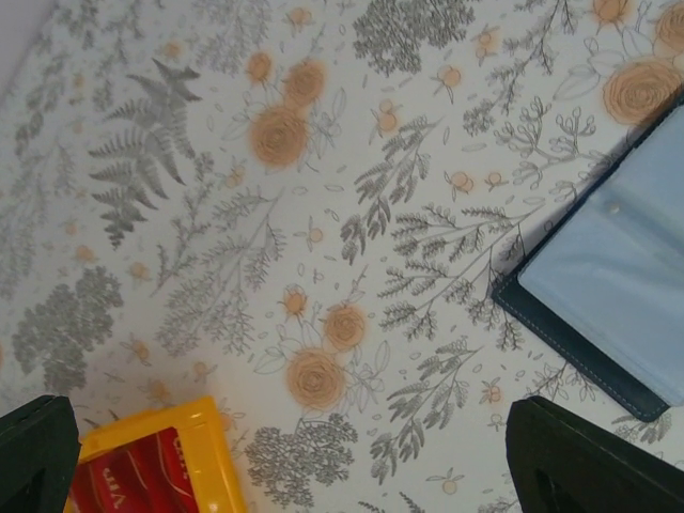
Tell me the distance from the viewpoint to the card holder near (617,289). In centimeters, please. Roughly is fine.

~24 centimetres

lateral delta fingertips to the card holder near (617,289)
In centimeters, please. Roughly is fine.

17 centimetres right

